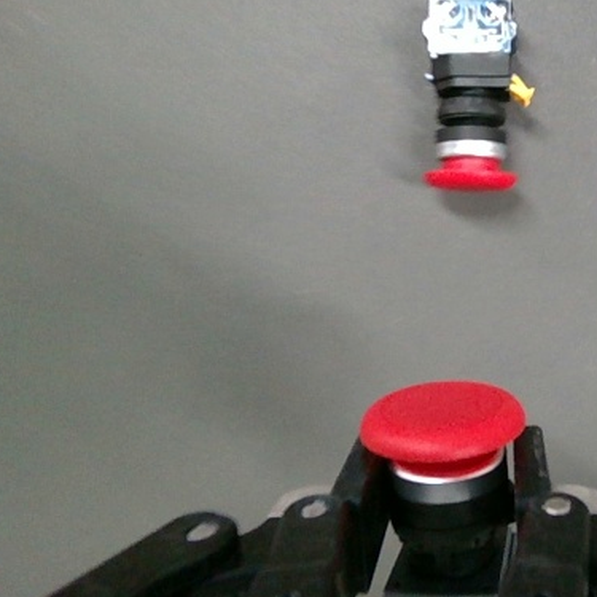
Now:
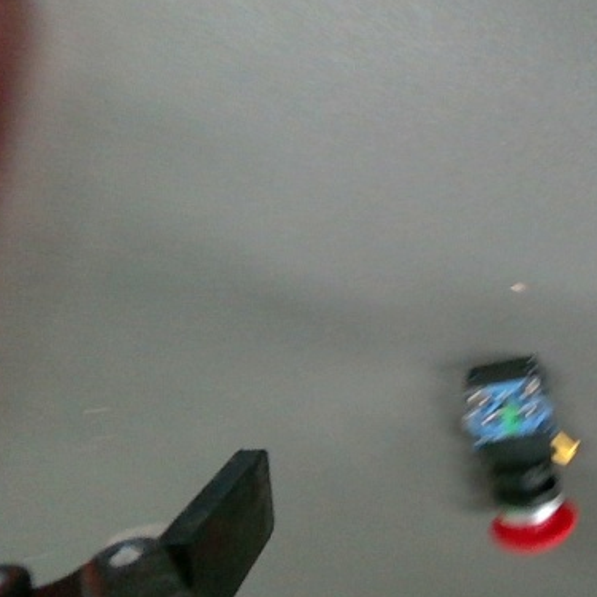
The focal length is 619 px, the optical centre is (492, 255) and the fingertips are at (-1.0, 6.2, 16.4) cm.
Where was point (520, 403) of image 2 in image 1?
[484, 25]
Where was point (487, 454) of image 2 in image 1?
[441, 72]
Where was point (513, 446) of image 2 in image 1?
[469, 66]
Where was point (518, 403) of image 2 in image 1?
[481, 24]
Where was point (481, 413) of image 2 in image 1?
[443, 24]
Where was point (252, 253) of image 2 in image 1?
out of view
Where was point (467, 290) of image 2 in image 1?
out of view
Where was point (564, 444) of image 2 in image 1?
[518, 88]
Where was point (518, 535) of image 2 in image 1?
[454, 173]
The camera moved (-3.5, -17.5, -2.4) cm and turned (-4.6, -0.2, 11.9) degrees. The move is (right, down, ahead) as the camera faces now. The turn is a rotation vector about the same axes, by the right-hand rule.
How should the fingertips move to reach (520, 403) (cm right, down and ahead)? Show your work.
In image 1: (484, 25)
Lens distortion: small
With the camera's turn undone = (484, 25) rotated by (4.6, 0.2, -11.9) degrees = (432, -26)
Disparity in y = -26 - 403 = -429 px
Pixels from centre = -26 - 255 = -281 px
Depth = (focal length × move down - pixels from centre × move ahead) / disparity = (619 × (-17.5) - (-281) × (-2.4)) / (-429) = (-10832.5 - 674.4) / (-429) = -11506.9 / (-429) = 26.8 cm
Right of the camera = (x - centre x) × depth / focal length = (520 - 492) × 26.8 / 619 = 1.2 cm
Down from the camera = (y - centre y) × depth / focal length = (403 - 255) × 26.8 / 619 = 6.4 cm
From the fingertips = (right, down, depth) - fingertips = (1.2, 6.4, 26.8) - (-1.0, 6.2, 16.4) = (2.2, 0.2, 10.4) cm
Between the fingers? no
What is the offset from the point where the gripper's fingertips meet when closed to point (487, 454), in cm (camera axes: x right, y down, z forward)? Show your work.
In image 1: (441, 72)
Lens distortion: small
With the camera's turn undone = (441, 72) rotated by (4.6, 0.2, -11.9) degrees = (399, 32)
Disparity in y = 32 - 454 = -422 px
Pixels from centre = 32 - 255 = -223 px
Depth = (focal length × move down - pixels from centre × move ahead) / disparity = (619 × (-17.5) - (-223) × (-2.4)) / (-422) = (-10832.5 - 535.2) / (-422) = -11367.7 / (-422) = 26.9 cm
Right of the camera = (x - centre x) × depth / focal length = (487 - 492) × 26.9 / 619 = -0.2 cm
Down from the camera = (y - centre y) × depth / focal length = (454 - 255) × 26.9 / 619 = 8.6 cm
From the fingertips = (right, down, depth) - fingertips = (-0.2, 8.6, 26.9) - (-1.0, 6.2, 16.4) = (0.8, 2.4, 10.5) cm
Between the fingers? no
